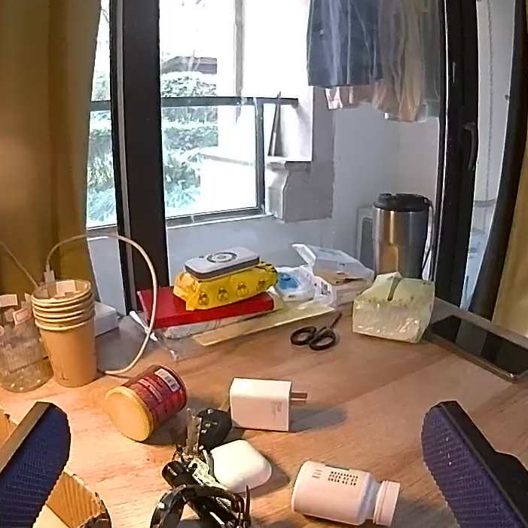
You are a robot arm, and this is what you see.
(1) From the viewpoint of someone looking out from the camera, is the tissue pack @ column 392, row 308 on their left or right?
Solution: right
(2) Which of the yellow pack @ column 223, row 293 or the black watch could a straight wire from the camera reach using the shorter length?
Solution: the black watch
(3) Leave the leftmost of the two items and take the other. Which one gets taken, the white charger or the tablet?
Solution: the tablet
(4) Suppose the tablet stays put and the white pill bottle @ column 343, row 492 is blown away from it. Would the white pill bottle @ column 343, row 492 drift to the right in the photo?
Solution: no
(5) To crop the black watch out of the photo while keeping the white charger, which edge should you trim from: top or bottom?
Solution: bottom
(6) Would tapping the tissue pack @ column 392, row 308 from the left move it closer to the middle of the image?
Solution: no
